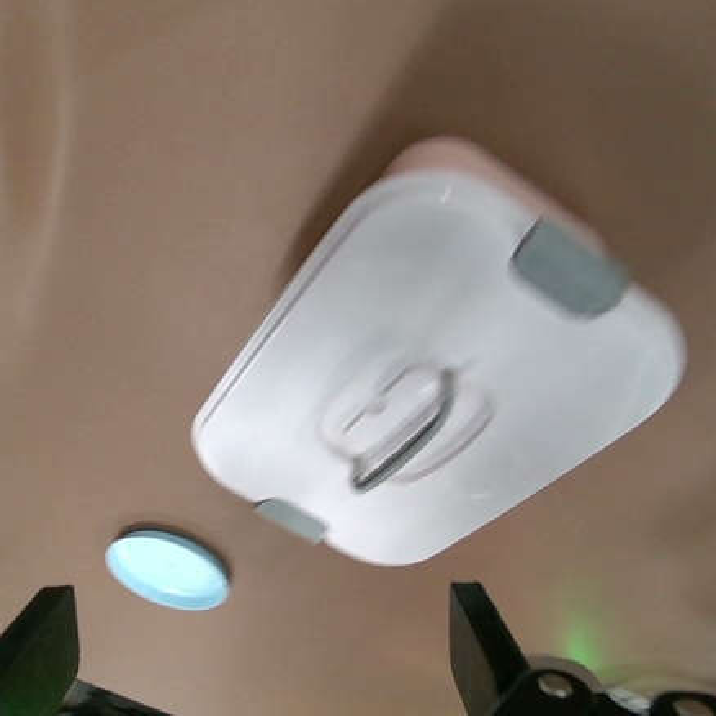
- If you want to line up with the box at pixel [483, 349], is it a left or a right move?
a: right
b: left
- a: right
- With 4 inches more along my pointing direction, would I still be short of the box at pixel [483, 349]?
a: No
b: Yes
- b: Yes
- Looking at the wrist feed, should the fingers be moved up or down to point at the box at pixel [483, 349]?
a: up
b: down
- a: up
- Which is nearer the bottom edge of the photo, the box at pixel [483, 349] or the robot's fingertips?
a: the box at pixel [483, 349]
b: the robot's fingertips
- b: the robot's fingertips
